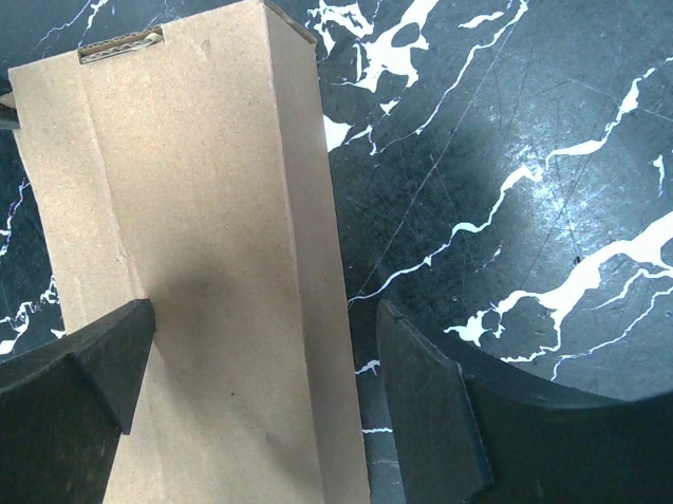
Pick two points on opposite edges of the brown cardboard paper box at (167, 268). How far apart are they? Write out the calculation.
Real size: about 9.8 cm
Edges: (57, 282), (337, 247)
Size in the image = sqrt((337 - 57)^2 + (282 - 247)^2) = 282 px
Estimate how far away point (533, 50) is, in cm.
13.8
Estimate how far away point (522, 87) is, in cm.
14.1
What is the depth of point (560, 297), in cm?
14.9
